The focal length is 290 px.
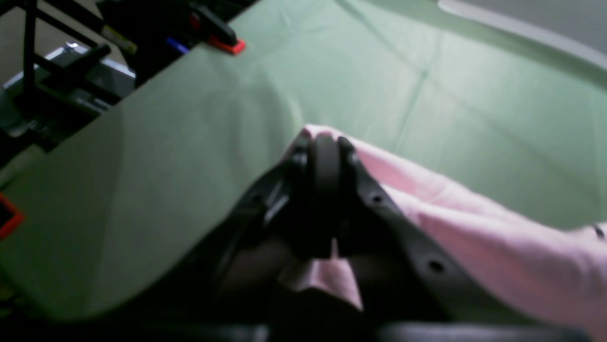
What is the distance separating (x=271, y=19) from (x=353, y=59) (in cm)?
17.7

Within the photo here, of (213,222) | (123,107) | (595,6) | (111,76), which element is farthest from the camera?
(111,76)

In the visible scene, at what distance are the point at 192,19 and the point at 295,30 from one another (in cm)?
16.4

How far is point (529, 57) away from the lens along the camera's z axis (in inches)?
19.03

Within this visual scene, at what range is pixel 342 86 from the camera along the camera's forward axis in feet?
1.366

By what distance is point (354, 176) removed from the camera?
9.7 centimetres

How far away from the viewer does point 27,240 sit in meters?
0.268

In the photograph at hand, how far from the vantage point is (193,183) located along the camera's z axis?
12.26 inches

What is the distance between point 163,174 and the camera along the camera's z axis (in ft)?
1.036

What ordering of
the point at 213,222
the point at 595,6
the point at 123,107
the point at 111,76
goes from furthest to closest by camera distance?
1. the point at 111,76
2. the point at 595,6
3. the point at 123,107
4. the point at 213,222

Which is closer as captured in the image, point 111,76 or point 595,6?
point 595,6

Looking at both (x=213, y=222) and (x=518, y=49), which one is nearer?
(x=213, y=222)

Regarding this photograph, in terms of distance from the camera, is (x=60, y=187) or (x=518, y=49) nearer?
(x=60, y=187)

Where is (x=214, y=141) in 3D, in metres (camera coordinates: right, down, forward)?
(-0.106, -0.035, 0.346)

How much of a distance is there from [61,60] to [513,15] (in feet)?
4.532

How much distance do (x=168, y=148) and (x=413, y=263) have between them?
0.331m

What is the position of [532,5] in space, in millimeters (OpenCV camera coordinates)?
(441, -319, 526)

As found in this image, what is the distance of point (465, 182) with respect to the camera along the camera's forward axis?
32.6 centimetres

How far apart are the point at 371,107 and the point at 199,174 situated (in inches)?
9.44

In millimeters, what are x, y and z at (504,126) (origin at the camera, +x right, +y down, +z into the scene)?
(280, -62, 384)

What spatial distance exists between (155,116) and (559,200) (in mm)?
495

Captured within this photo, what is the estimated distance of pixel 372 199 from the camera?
8.5cm

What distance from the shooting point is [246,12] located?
526mm
